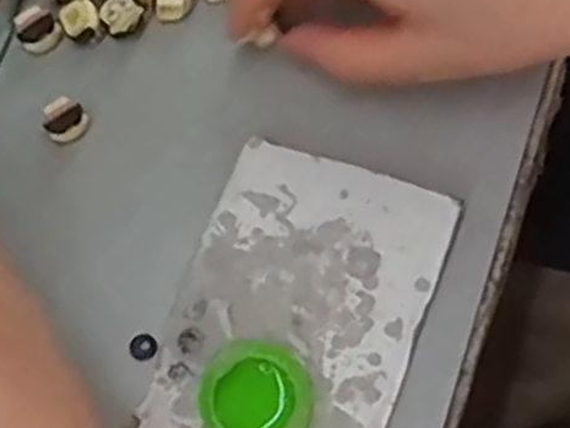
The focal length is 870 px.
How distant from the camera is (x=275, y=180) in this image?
0.323 m

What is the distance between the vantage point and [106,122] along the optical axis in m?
0.346

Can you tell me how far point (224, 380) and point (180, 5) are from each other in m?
0.146

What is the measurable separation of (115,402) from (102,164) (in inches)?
3.67

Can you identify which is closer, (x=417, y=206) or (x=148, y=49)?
(x=417, y=206)

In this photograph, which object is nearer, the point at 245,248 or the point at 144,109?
the point at 245,248

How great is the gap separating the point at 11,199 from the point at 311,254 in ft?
0.372

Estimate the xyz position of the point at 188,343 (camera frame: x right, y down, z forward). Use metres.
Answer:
(-0.034, 0.046, 0.310)

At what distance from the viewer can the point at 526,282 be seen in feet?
1.642

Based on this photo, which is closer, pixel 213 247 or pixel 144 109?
pixel 213 247

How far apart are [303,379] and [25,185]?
4.98 inches

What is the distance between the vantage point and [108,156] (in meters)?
0.343

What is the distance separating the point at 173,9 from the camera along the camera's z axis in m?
0.341

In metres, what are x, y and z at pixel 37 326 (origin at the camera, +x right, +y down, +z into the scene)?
(-0.075, 0.034, 0.265)

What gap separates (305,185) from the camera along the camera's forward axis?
0.322 m

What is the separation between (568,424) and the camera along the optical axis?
49.2 cm

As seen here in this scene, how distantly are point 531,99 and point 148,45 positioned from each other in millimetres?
154

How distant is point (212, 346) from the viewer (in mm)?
307

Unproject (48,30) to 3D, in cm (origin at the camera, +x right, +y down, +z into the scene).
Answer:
(-9.3, -7.2, 34.2)

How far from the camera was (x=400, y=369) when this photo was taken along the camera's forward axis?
306 millimetres

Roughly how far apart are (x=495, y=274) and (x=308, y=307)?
0.244ft
